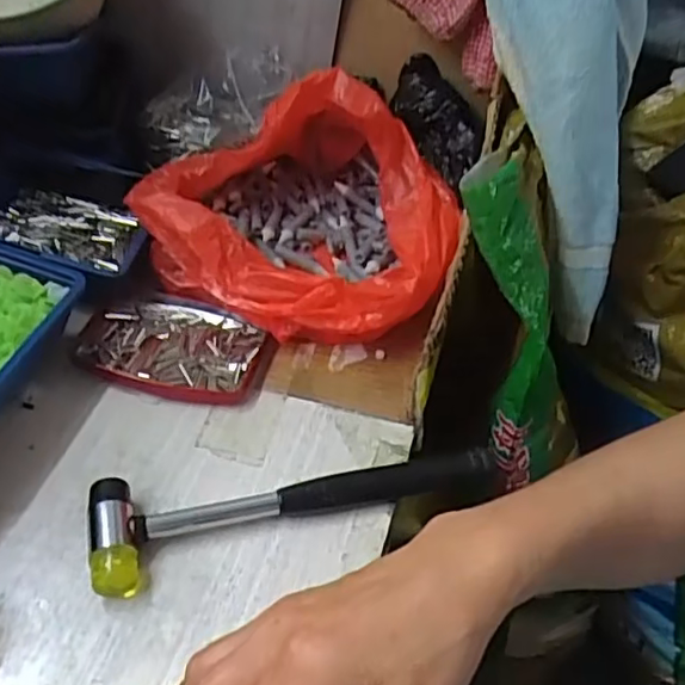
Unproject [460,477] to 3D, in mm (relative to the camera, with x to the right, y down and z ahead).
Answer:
(70, 81, 426)

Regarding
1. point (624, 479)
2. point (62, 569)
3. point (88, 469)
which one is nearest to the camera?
point (624, 479)

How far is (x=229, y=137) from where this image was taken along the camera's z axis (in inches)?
24.26

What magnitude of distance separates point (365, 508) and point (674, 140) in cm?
48.5

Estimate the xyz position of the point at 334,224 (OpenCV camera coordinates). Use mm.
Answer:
(-7, -99, 602)

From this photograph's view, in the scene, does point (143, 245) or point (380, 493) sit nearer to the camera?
point (380, 493)

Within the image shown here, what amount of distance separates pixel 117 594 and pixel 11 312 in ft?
0.647

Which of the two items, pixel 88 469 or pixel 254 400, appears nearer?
pixel 88 469

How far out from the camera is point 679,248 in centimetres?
50.7

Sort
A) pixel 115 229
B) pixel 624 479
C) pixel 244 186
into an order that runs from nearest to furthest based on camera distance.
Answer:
pixel 624 479
pixel 115 229
pixel 244 186

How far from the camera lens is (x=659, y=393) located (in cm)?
60.3

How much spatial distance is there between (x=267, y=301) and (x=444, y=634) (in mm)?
285

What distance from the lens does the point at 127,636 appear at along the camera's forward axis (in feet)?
1.176

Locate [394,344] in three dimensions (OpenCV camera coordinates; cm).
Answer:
(3.6, 0.1, 49.9)

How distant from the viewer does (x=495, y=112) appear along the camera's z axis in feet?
1.580

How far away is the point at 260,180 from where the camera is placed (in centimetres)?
63.3

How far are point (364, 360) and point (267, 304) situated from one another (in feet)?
0.255

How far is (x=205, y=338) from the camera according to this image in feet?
1.664

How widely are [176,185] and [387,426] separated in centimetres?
24.8

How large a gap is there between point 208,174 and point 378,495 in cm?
27.9

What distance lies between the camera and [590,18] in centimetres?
41.0

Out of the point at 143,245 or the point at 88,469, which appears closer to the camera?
the point at 88,469

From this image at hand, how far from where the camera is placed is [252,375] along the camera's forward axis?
48.1 cm
